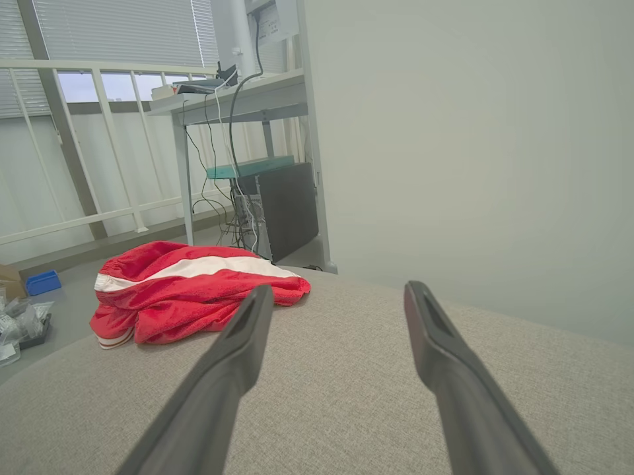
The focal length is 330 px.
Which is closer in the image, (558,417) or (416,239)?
(558,417)

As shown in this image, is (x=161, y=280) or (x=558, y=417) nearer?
(x=558, y=417)

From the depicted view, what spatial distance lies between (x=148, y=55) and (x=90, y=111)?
1.861 feet

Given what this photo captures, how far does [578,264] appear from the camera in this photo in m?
0.52

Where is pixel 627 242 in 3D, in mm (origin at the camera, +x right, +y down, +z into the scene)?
(477, 6, 468)

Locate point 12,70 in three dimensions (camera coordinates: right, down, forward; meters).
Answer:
(-1.531, -0.838, 1.716)

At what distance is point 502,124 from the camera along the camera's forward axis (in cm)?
55.0

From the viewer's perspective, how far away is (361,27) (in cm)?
67.9

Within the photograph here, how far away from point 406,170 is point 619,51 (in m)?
0.37

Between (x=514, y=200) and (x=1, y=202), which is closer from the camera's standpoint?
(x=514, y=200)

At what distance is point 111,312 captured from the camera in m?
0.43

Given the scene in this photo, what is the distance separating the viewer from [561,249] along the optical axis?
0.53 metres

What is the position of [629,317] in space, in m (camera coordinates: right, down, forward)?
(0.511, 0.130, 0.487)

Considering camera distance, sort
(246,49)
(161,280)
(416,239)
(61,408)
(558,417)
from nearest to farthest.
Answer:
1. (558,417)
2. (61,408)
3. (161,280)
4. (416,239)
5. (246,49)

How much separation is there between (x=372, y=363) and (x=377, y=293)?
177 mm

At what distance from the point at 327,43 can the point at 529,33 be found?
405 mm

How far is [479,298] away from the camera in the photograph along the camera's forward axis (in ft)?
2.14

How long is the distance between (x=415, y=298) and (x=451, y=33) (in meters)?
0.64

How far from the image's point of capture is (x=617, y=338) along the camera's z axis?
1.651 feet

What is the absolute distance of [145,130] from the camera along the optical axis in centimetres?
226.8

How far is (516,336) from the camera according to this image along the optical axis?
32.8 centimetres

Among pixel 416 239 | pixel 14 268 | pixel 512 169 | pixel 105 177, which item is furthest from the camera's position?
pixel 105 177

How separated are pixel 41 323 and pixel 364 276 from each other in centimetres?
120.6
